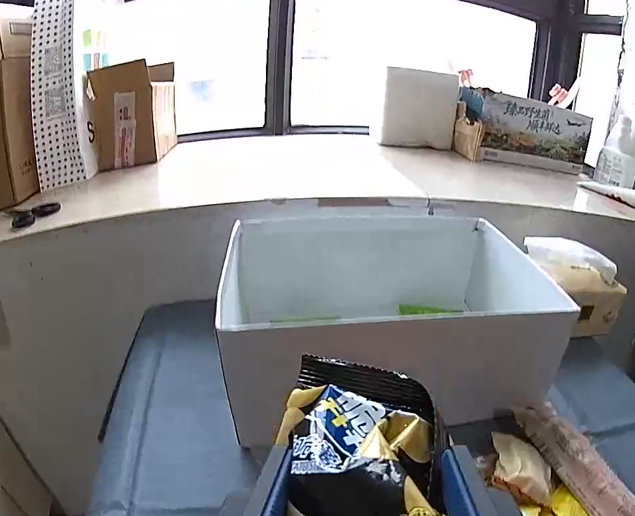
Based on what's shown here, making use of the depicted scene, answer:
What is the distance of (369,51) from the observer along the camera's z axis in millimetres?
947

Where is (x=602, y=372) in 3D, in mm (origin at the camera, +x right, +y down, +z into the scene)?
(334, 119, 383)

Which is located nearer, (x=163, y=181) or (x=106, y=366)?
(x=106, y=366)

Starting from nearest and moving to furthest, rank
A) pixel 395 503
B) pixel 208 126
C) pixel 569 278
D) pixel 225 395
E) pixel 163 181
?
pixel 395 503 < pixel 225 395 < pixel 569 278 < pixel 163 181 < pixel 208 126

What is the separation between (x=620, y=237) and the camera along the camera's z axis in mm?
554

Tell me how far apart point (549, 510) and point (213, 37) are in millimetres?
1077

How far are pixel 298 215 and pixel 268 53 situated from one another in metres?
0.613

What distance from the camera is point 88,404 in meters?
0.568

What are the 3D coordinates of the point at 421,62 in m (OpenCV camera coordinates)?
(0.248, -0.528, 0.970)

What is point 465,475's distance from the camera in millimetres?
88

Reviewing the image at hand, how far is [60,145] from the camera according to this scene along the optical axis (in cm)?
63.8

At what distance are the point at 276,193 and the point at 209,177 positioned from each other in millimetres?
147

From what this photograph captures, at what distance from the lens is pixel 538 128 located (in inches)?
30.49

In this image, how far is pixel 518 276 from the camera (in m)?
0.383

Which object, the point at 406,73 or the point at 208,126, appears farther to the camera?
the point at 208,126

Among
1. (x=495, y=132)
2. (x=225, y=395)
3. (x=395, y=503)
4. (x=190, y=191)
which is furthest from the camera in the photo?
(x=495, y=132)

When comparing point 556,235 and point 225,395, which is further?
point 556,235

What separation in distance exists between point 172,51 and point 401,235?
2.625 ft

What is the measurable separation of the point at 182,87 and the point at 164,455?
0.889 meters

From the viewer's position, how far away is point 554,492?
0.233m

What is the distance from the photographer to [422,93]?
31.34 inches

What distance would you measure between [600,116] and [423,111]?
0.473 m

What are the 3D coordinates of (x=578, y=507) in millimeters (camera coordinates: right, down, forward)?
(190, 175, 211)
